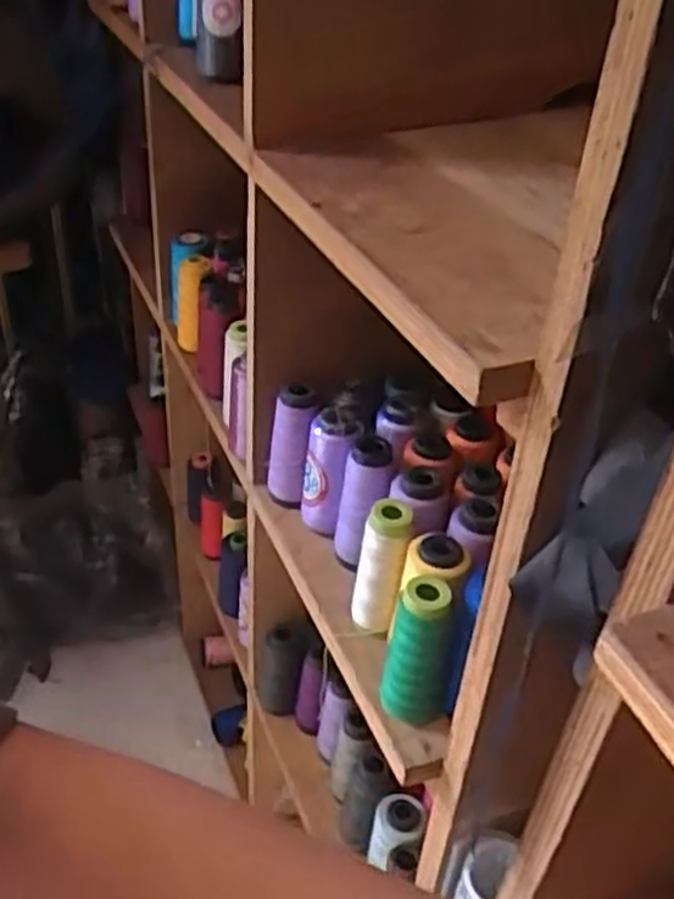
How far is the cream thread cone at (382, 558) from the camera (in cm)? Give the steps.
Edge pixels: (398, 499), (363, 631)
Physical size ≈ 10.3 cm
Size in the image = √((398 - 363)² + (631 - 499)²) = 137 px
Focal length ≈ 870 px
Distance = focal length × physical size / size in the image = 870 × 10.3 / 137 = 65.4 cm
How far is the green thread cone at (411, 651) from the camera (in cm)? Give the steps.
Edge pixels: (432, 575), (405, 724)
Physical size ≈ 10.3 cm
Size in the image = √((432 - 405)² + (724 - 575)²) = 151 px
Distance = focal length × physical size / size in the image = 870 × 10.3 / 151 = 59.3 cm
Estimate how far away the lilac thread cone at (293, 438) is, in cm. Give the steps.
Edge pixels: (300, 384), (282, 505)
Physical size ≈ 10.8 cm
Size in the image = √((300 - 282)² + (505 - 384)²) = 122 px
Distance = focal length × physical size / size in the image = 870 × 10.8 / 122 = 77.0 cm
